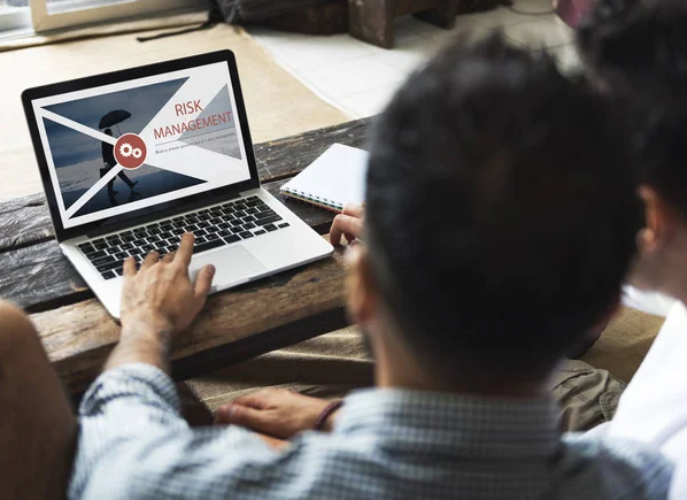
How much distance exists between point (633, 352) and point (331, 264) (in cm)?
76

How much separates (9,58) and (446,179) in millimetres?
3422

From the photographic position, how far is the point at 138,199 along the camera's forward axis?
51.0 inches

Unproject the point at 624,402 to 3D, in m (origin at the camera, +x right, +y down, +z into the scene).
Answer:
(0.36, 0.19, 1.08)

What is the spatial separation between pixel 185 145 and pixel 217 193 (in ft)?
0.30

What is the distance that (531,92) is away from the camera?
578 mm

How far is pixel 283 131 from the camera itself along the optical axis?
3029mm

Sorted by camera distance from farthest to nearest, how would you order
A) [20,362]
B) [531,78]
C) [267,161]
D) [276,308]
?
1. [267,161]
2. [276,308]
3. [20,362]
4. [531,78]

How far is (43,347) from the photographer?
901 millimetres

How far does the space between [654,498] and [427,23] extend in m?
3.58

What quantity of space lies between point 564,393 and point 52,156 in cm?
86

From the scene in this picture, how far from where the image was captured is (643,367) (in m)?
1.09

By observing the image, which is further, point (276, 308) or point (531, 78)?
point (276, 308)

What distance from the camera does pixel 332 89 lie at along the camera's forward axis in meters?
3.38

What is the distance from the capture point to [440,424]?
2.05ft

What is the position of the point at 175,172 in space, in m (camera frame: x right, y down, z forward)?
(-0.26, -0.12, 1.32)

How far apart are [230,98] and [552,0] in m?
3.36

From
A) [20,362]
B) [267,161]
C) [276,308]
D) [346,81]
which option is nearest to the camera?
[20,362]

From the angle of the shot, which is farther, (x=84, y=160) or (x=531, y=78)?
(x=84, y=160)

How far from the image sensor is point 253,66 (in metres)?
3.54

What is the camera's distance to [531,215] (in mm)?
549

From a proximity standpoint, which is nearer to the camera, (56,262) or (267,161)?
(56,262)

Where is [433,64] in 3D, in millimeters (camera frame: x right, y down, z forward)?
(65, -133, 608)
